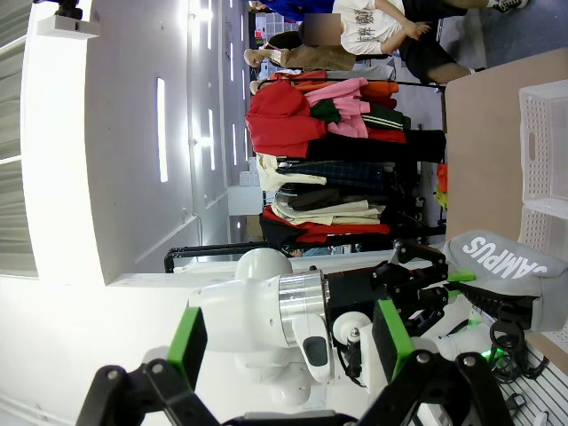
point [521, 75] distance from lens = 0.50m
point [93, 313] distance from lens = 1.90m
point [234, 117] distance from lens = 5.71m
